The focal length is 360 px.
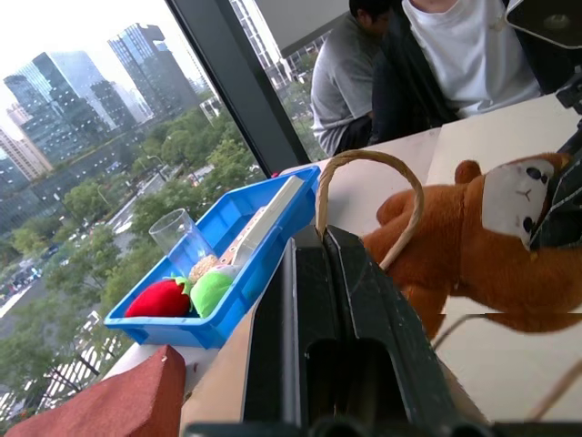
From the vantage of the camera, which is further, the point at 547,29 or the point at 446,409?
the point at 547,29

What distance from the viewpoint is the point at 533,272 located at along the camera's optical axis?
5.78 inches

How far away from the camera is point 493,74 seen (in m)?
0.87

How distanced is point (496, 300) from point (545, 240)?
0.03 m

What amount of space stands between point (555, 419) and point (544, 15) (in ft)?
0.68

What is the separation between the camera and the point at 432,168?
0.55m

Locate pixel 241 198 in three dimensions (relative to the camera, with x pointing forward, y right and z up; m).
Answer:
(0.695, -0.098, 0.044)

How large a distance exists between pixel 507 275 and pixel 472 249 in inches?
0.67

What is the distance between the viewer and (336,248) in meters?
0.08

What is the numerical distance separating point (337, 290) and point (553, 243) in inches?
4.91

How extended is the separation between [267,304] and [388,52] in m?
1.01

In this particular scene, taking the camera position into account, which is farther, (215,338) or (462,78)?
(462,78)

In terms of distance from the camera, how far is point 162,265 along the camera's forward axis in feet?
2.08

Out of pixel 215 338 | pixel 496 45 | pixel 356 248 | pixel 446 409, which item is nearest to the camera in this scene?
pixel 446 409

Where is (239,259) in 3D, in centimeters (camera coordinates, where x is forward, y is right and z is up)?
(46.5, -6.8, -4.8)

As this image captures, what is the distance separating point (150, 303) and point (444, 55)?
882 millimetres

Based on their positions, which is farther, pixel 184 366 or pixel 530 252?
pixel 184 366

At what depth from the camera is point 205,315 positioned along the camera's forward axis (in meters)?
0.43

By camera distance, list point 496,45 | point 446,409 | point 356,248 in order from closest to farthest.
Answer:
point 446,409 < point 356,248 < point 496,45

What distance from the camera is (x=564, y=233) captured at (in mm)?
143

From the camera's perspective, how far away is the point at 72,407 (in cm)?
44.0

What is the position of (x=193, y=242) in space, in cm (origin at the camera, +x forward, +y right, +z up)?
(52.3, -14.4, -3.0)

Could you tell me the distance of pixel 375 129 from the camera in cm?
95.6
